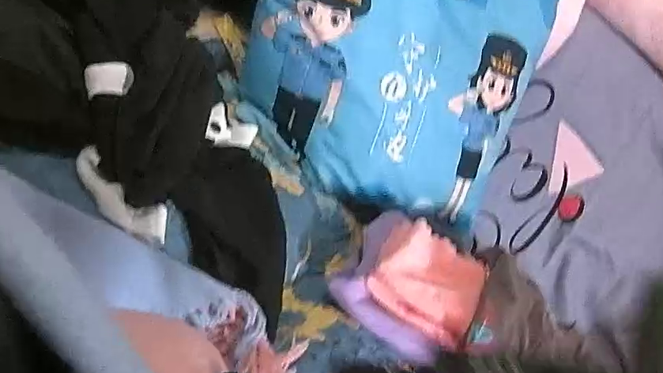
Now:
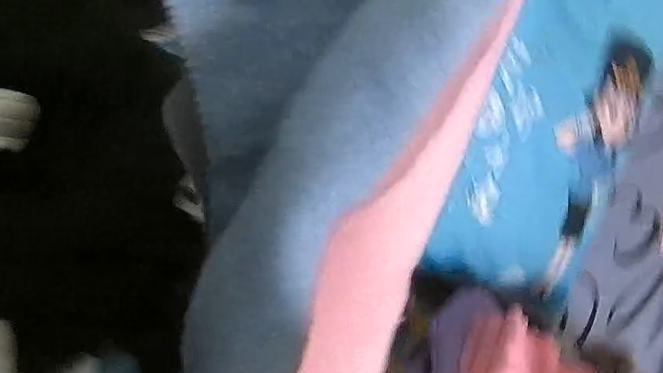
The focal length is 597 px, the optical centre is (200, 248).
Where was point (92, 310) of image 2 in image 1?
[167, 183]
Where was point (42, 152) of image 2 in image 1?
[142, 101]
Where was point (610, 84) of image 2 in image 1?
[490, 71]
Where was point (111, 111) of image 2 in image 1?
[175, 82]
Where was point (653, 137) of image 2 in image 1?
[537, 112]
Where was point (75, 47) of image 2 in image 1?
[156, 48]
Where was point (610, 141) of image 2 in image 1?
[493, 111]
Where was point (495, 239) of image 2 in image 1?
[408, 177]
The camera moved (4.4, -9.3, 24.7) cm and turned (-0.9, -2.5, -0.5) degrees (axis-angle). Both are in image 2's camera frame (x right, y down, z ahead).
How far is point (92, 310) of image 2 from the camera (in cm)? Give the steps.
Same point in image 1: (167, 183)
Lens distortion: small
Without the rotation = (167, 183) rotated by (0.9, 2.5, 0.5) degrees = (194, 173)
Shift in y = 173 - 310 = -137 px
Pixels from centre = 173 - 248 = -75 px
Depth = (focal length × move down - pixels from centre × move ahead) / shift = (597 × (-9.3) - (-75) × 24.7) / (-137) = (-5552.1 - (-1852.5)) / (-137) = -3699.6 / (-137) = 27.0 cm
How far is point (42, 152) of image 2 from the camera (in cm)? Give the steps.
Same point in image 1: (142, 101)
Lens distortion: small
Without the rotation = (142, 101) rotated by (0.9, 2.5, 0.5) degrees = (169, 91)
Shift in x = 169 - 42 = 127 px
Pixels from centre = 169 - 200 = -31 px
Depth = (focal length × move right - pixels from centre × move ahead) / shift = (597 × 4.4 - (-31) × 24.7) / 127 = (2626.8 - (-765.7)) / 127 = 3392.5 / 127 = 26.7 cm
